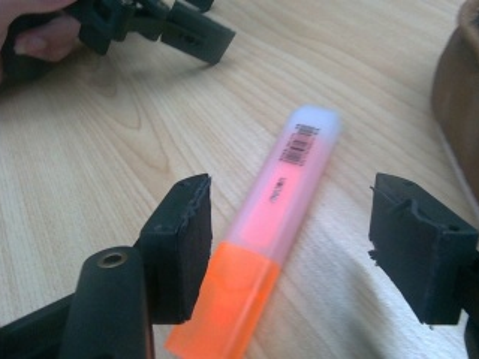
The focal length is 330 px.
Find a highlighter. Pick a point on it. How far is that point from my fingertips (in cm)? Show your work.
Where the fingertips would meet: at (290, 198), depth: about 11.2 cm
Highlighter: at (247, 258), depth: about 12.0 cm
Ahead = object depth - fingertip depth = 12.0 - 11.2 = 0.8 cm
Right of the fingertips: about -1.5 cm
Down from the fingertips: about 2.3 cm
Distance = sqrt(ahead^2 + right^2 + down^2) = sqrt(0.8^2 + (-1.5)^2 + 2.3^2) = 2.9 cm
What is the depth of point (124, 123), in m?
0.187
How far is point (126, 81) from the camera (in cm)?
21.2
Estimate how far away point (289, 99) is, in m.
0.182
